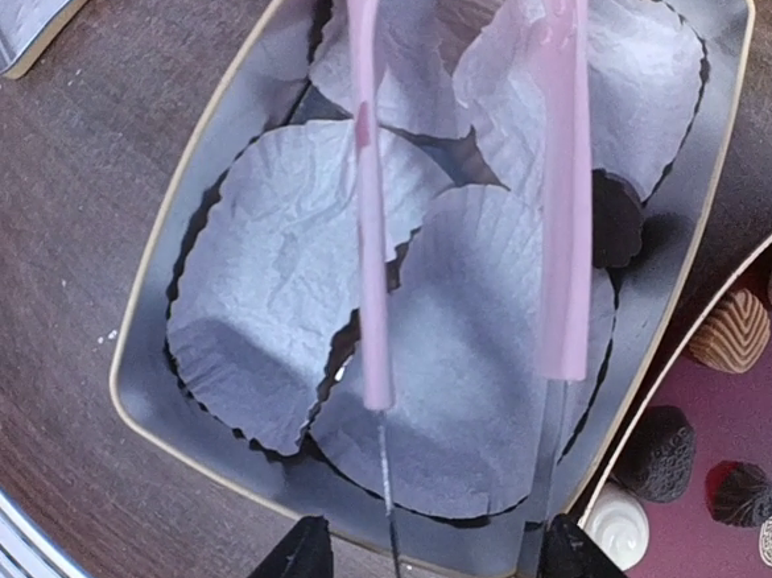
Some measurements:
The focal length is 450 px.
Operator: If the camera had to dodge the red plate near (700, 540), which way should it dodge, right or left?
Robot: left
Operator: Would a small pan to the right move the tin near (147, 383) closer to the edge of the picture?
Robot: yes
Operator: Which direction of camera yaw, left or right, would bring the chocolate near (655, 450) closer to the middle of the image?
Robot: right
Operator: With x increasing rightward, is the step dx from the image centre to the red plate near (700, 540) positive?
Robot: yes
